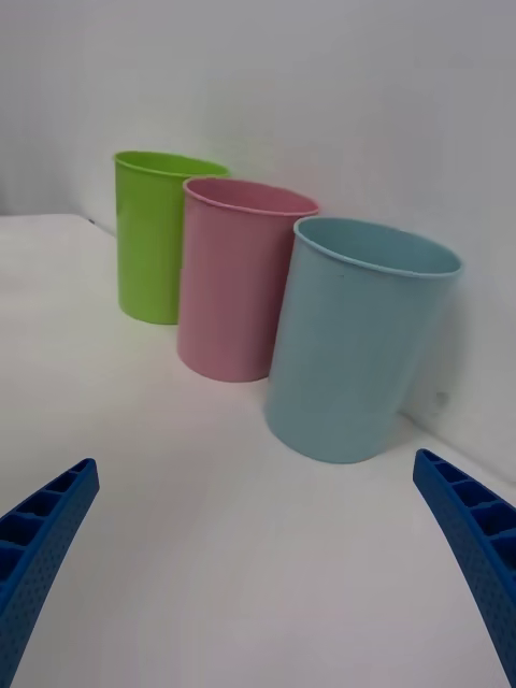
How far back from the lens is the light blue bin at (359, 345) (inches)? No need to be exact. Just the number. 15
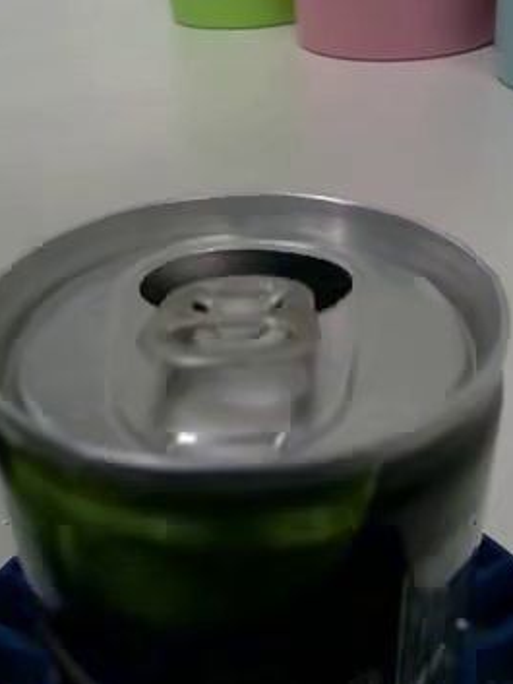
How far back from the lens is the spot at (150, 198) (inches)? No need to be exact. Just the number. 14
